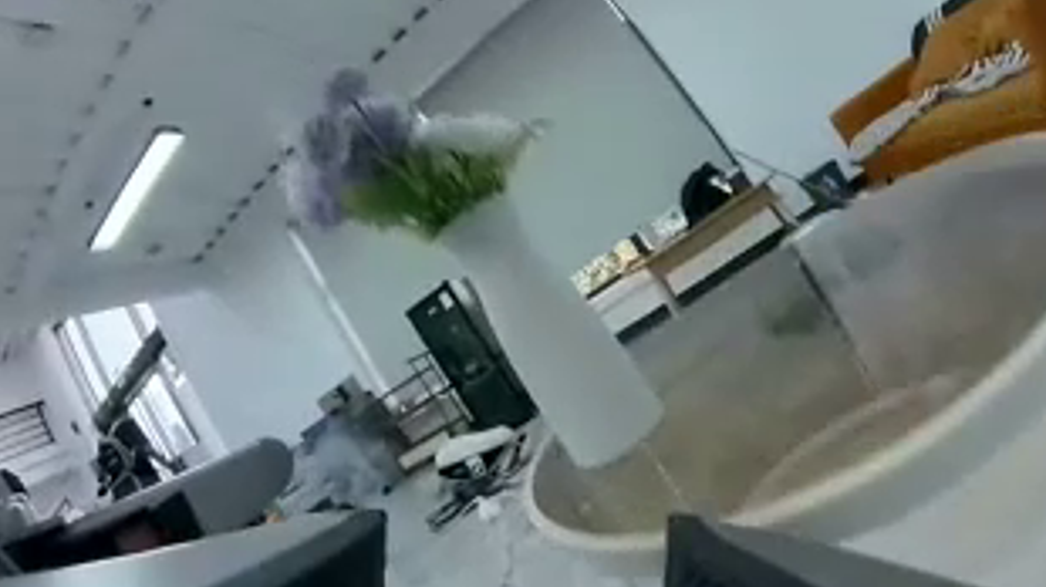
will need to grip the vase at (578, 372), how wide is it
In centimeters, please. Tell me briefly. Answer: Side to side, the width of the vase at (578, 372) is about 7.4 cm.
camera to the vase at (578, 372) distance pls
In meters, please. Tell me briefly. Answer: In this image, the depth of the vase at (578, 372) is roughly 0.389 m.
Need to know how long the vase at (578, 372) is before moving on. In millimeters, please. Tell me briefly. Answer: The actual length of the vase at (578, 372) is close to 222 mm.
